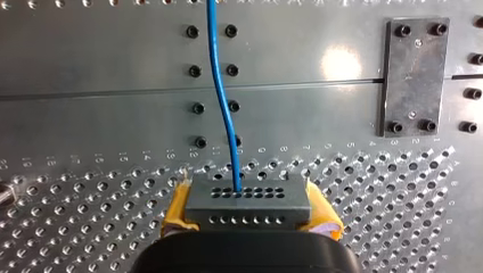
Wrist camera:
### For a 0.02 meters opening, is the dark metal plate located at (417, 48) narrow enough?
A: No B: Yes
A

